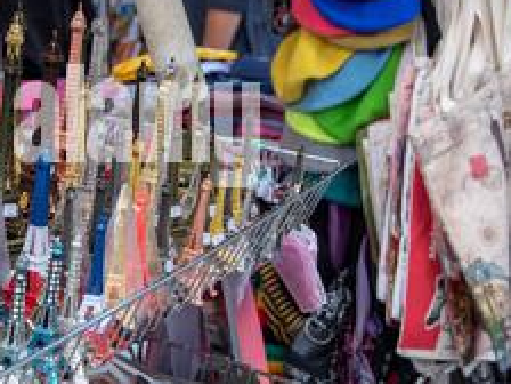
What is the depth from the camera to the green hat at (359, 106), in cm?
183.3
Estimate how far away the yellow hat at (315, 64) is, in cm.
183.7
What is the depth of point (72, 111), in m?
1.202
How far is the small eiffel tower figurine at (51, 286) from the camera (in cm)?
106.7
